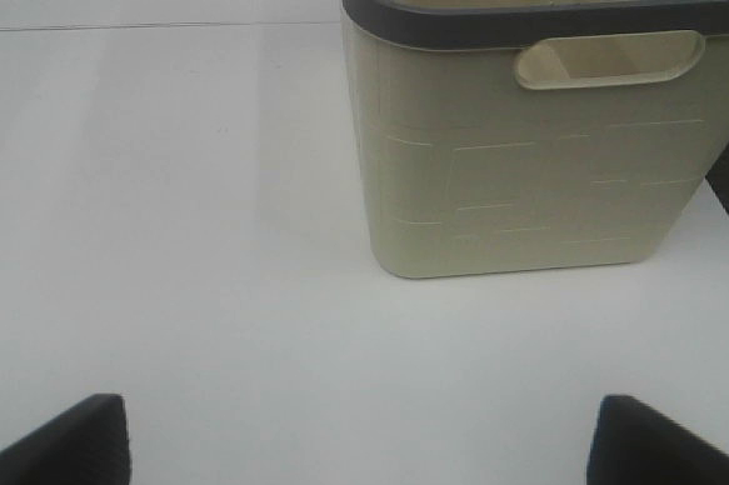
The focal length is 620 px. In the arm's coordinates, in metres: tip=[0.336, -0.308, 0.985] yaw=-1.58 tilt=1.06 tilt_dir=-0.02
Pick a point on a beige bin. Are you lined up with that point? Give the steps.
Beige bin: at (523, 150)
Spot straight below the gripper: below the picture
Gap right in the picture ≈ 0.100 m
Gap up in the picture ≈ 0.226 m
Picture right, in the arm's axes = (cos(yaw), sin(yaw)) = (cos(-1.58), sin(-1.58)) = (-0.009, -1.000)
Picture up, in the arm's axes = (-sin(yaw), cos(yaw)) = (1.000, -0.009)
Move = gap right * picture right + gap up * picture up = 0.100 * (-0.009, -1.000) + 0.226 * (1.000, -0.009) = (0.225, -0.102) m
Target = tip + move = (0.336, -0.308) + (0.225, -0.102) = (0.561, -0.410) m
Distance to move = sqrt(0.225^2 + (-0.102)^2) = 0.247 m
Lined up (within 0.02 m)? 0.247 >= 0.02, so no
